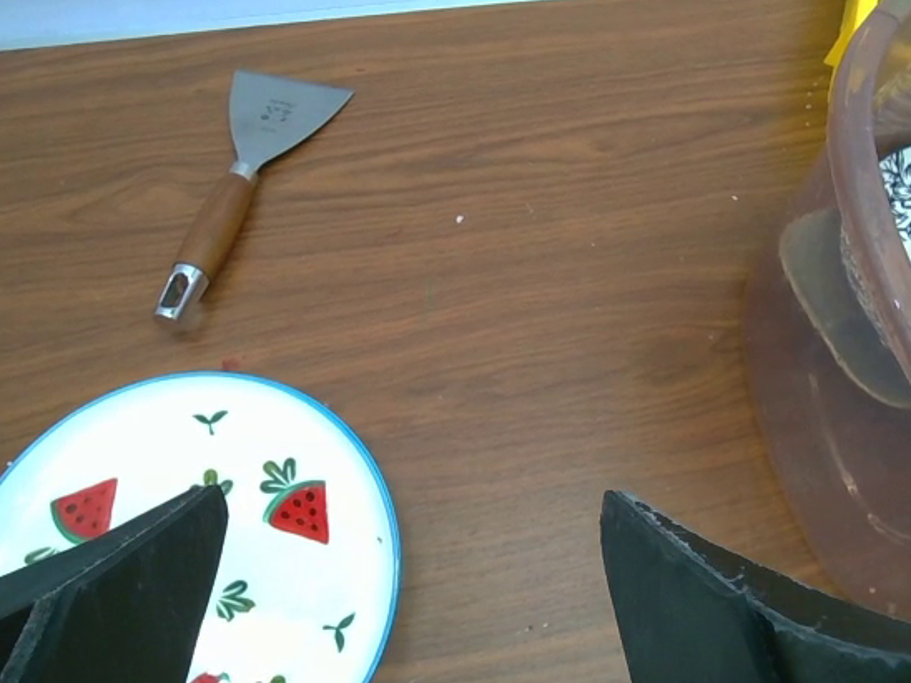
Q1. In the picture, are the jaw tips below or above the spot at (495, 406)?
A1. below

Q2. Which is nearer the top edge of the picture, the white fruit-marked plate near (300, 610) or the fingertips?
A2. the fingertips

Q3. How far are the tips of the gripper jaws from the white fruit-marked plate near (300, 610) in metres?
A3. 0.184

